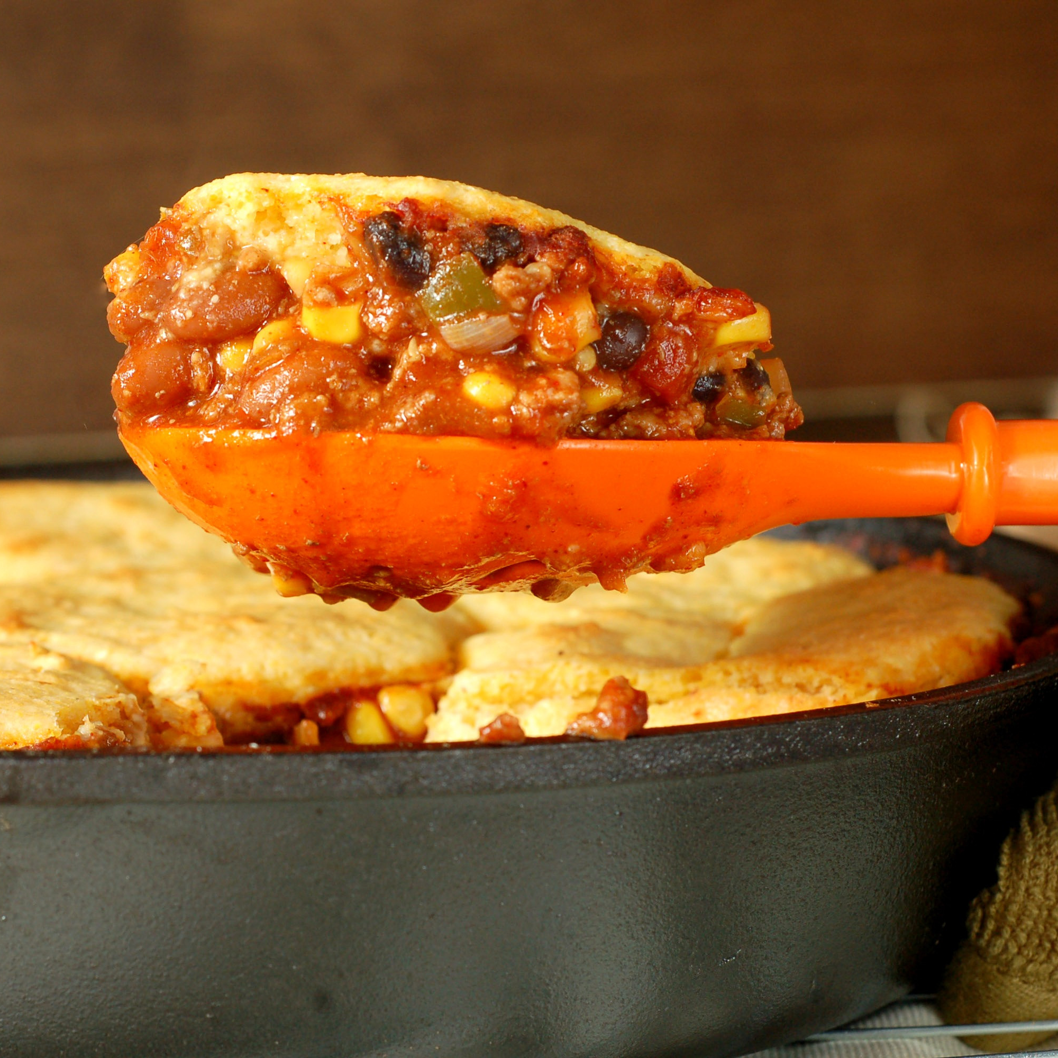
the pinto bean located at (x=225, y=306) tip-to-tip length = 1.6 cm
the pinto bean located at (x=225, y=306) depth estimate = 25.0 cm
